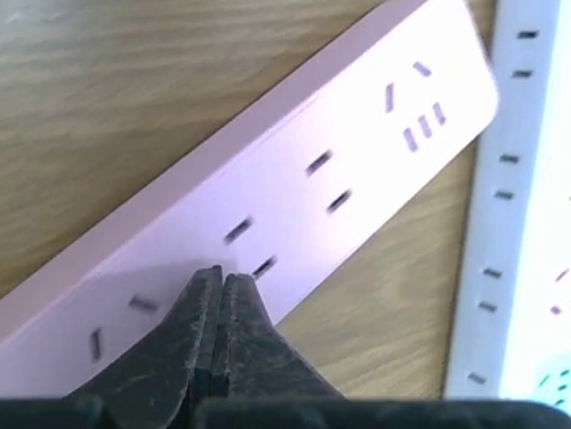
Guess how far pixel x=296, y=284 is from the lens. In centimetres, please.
16.6 centimetres
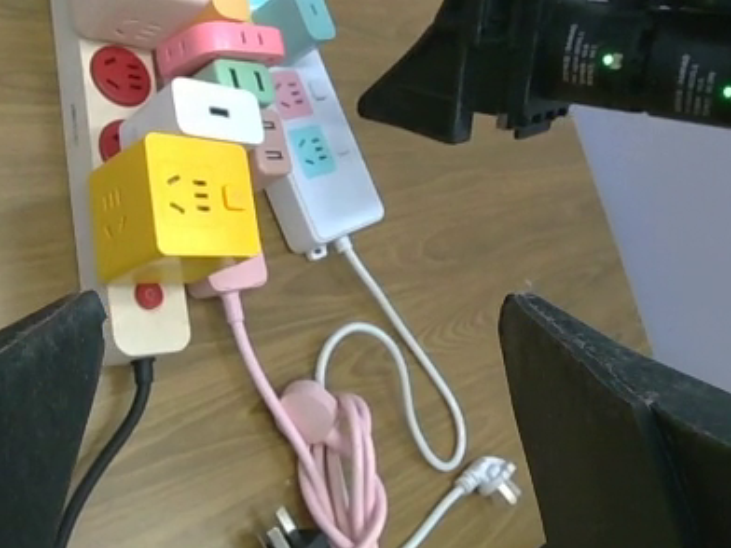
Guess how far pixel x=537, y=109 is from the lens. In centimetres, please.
40.6 centimetres
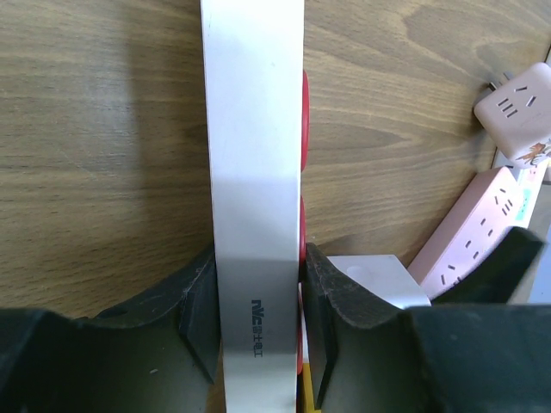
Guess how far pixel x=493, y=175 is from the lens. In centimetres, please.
29.8 centimetres
